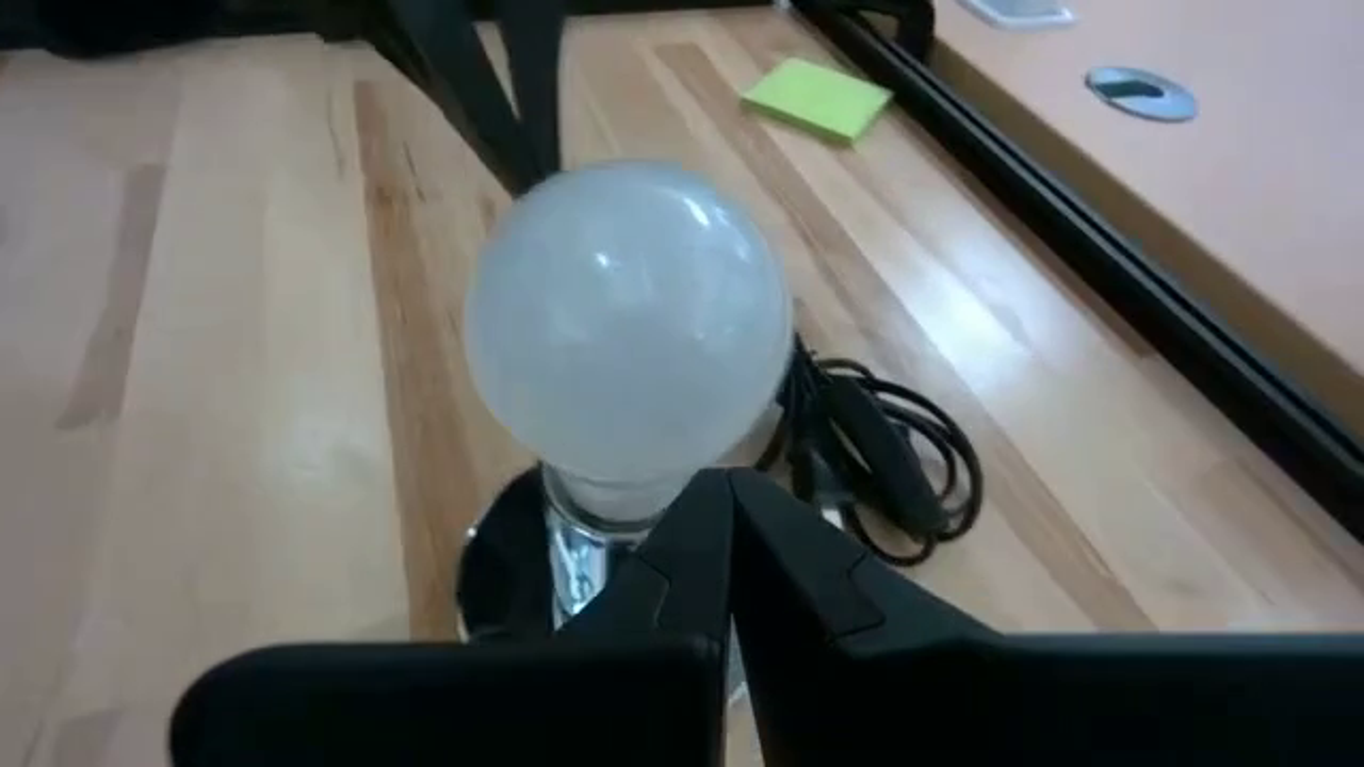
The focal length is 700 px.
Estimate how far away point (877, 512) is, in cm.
25.1
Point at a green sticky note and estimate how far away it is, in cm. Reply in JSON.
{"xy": [806, 94], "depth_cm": 44.0}
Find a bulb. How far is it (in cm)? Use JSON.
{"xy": [627, 307], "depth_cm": 12.9}
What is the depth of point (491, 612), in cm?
20.5
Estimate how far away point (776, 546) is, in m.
0.079
